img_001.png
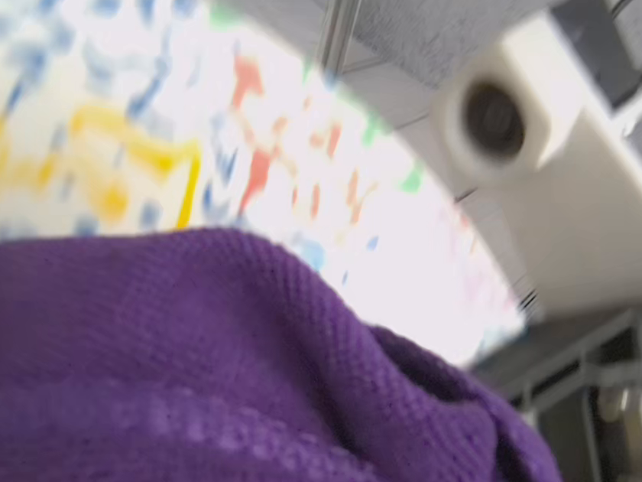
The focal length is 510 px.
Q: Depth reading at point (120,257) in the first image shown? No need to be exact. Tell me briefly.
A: The depth is 61 mm.
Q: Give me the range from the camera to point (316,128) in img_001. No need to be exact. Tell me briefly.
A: The depth is 99 mm.
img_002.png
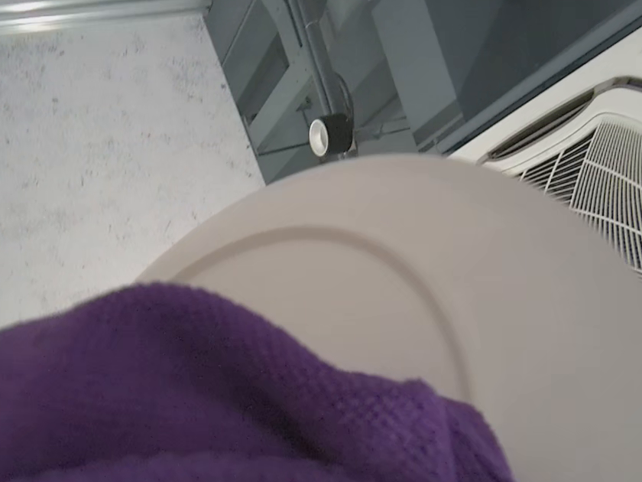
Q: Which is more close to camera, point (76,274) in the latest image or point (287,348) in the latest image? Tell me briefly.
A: Point (287,348) in the latest image, by the look of it.
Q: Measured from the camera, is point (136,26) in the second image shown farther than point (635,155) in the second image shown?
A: No.
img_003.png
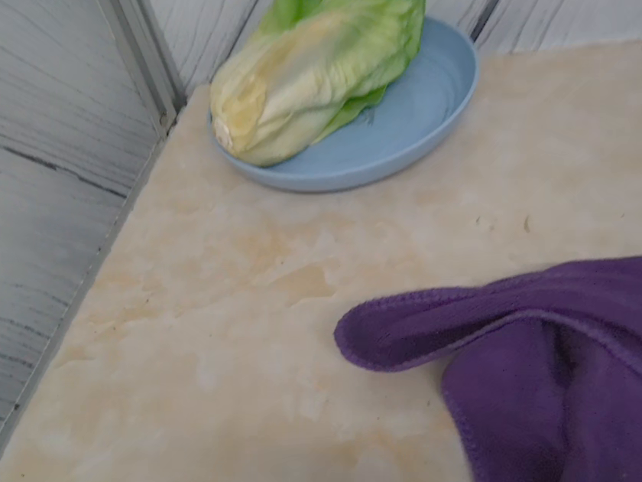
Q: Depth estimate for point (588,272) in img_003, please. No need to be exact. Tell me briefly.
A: Roughly 245 mm.
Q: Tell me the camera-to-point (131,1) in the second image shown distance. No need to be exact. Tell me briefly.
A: Somewhere near 778 mm.
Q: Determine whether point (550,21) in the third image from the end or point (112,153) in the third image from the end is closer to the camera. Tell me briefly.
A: Point (112,153) in the third image from the end is nearer.
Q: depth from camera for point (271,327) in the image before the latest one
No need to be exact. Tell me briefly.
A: Roughly 69 mm from the viewpoint.
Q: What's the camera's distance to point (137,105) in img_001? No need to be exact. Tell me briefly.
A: Around 84 mm.
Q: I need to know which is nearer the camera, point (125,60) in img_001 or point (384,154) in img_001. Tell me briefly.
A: Point (125,60) in img_001 is nearer the lens.
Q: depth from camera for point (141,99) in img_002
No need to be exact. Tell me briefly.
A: Roughly 770 mm from the viewpoint.
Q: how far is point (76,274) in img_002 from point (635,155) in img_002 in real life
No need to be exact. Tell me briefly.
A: About 1247 mm.
